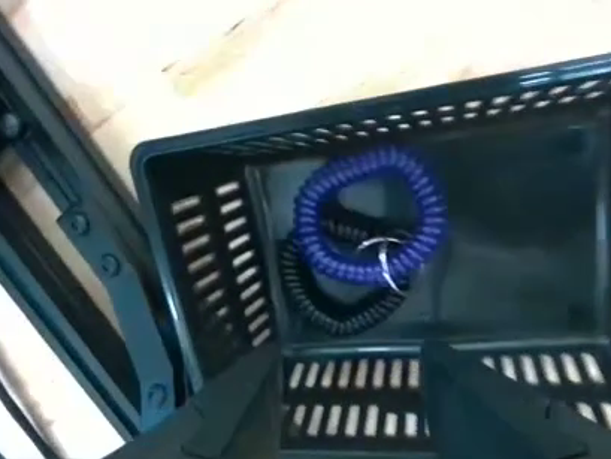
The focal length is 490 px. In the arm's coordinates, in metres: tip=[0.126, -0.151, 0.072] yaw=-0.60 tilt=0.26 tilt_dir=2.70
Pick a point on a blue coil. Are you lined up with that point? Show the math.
Blue coil: at (356, 169)
Spot straight below the gripper: (387, 255)
Offset right in the picture ≈ -0.013 m
Offset up in the picture ≈ 0.028 m
Picture right, in the arm's axes = (cos(yaw), sin(yaw)) = (cos(-0.60), sin(-0.60)) = (0.825, -0.565)
Picture up, in the arm's axes = (-sin(yaw), cos(yaw)) = (0.565, 0.825)
Move = offset right · picture right + offset up · picture up = -0.013 · (0.825, -0.565) + 0.028 · (0.565, 0.825) = (0.005, 0.030) m
Target = tip + move = (0.126, -0.151) + (0.005, 0.030) = (0.131, -0.121) m
Distance to move = √(0.005² + 0.030²) = 0.030 m
Lined up (within 0.02 m)? 0.030 ≥ 0.02, so no
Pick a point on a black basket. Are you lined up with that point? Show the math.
Black basket: at (584, 151)
Spot straight below the gripper: (387, 255)
Offset right in the picture ≈ 0.061 m
Offset up in the picture ≈ 0.036 m
Picture right, in the arm's axes = (cos(yaw), sin(yaw)) = (cos(-0.60), sin(-0.60)) = (0.825, -0.565)
Picture up, in the arm's axes = (-sin(yaw), cos(yaw)) = (0.565, 0.825)
Move = offset right · picture right + offset up · picture up = 0.061 · (0.825, -0.565) + 0.036 · (0.565, 0.825) = (0.071, -0.005) m
Target = tip + move = (0.126, -0.151) + (0.071, -0.005) = (0.197, -0.156) m
Distance to move = √(0.071² + (-0.005)²) = 0.071 m
Lined up (within 0.02 m)? 0.071 ≥ 0.02, so no
